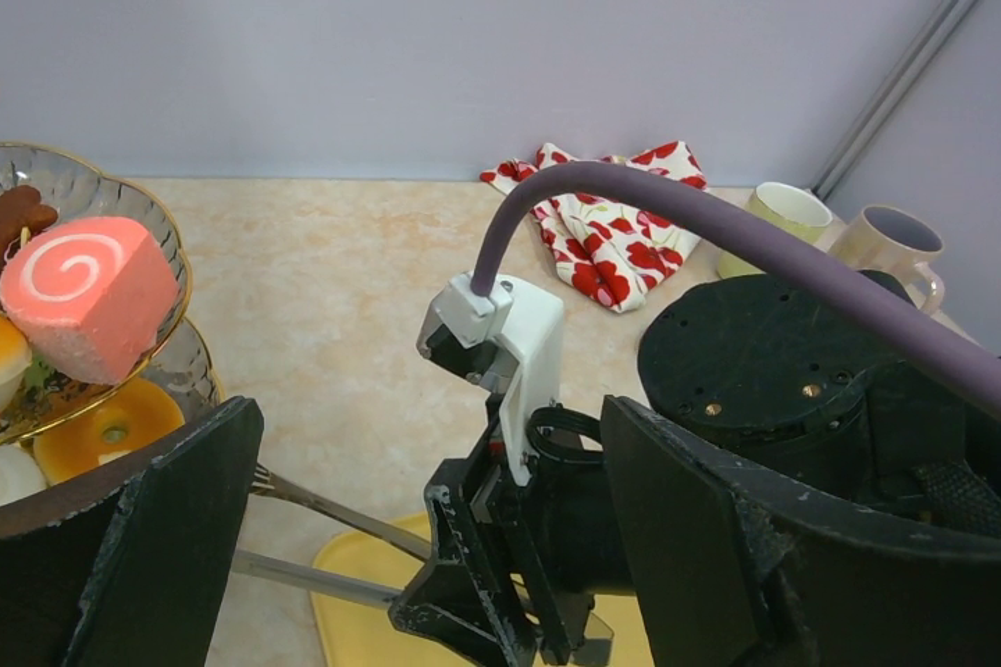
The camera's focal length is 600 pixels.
distance from the pale-yellow mug located at 784,204 to the pink swirl roll located at 88,284 is roughly 69.6 centimeters
The pink swirl roll located at 88,284 is approximately 5.7 centimeters in width.
The pink swirl roll located at 88,284 sits 21.4 centimeters from the camera.
Relative to the camera, the pale-yellow mug located at 784,204 sits at a depth of 66.2 centimeters.
